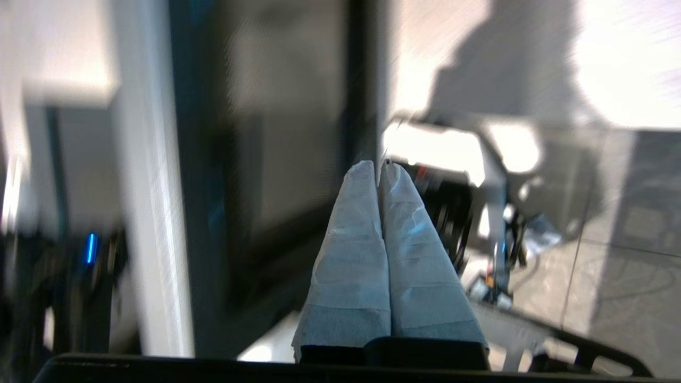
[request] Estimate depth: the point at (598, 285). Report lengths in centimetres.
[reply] 100.1 cm
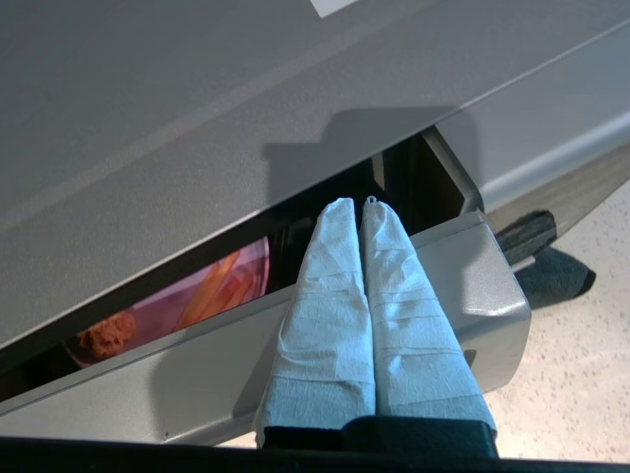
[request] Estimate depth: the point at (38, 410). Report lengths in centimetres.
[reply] 12.3 cm
